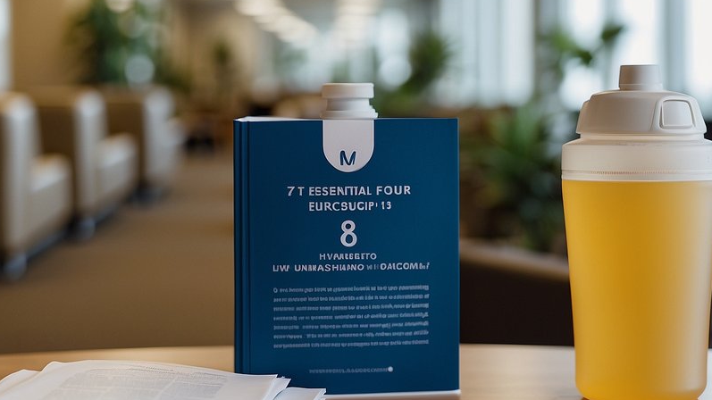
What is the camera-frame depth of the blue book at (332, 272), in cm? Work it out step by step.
Opposite edges: (345, 118), (345, 396)
Real size across the view ≈ 21.4 cm
Size in pixels = 396 - 118 = 278 px
Focal length ≈ 970 px
Distance from the camera = focal length * real size / size in pixels = 970 * 21.4 / 278 = 74.7 cm
